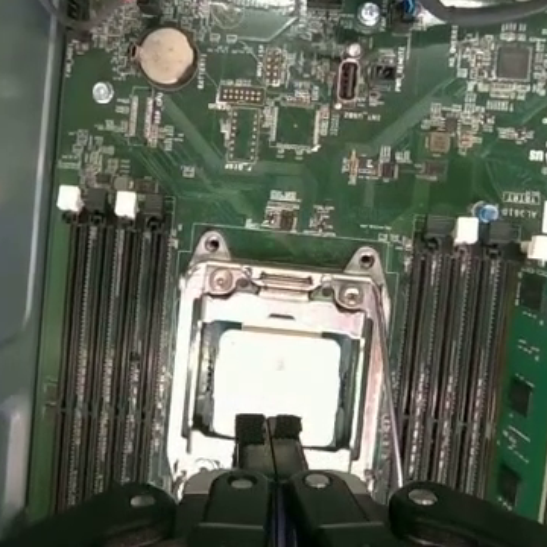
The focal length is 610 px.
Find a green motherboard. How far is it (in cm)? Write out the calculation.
Pixel: (280, 155)
Opposite edges: (375, 488), (395, 1)
Size in the image = sqrt((395 - 375)^2 + (488 - 1)^2) = 487 px
Physical size: about 17.5 cm
Depth = focal length * physical size / size in the image = 610 * 17.5 / 487 = 21.9 cm
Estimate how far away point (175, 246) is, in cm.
22.3
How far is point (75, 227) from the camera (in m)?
0.221
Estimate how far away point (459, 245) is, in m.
0.201
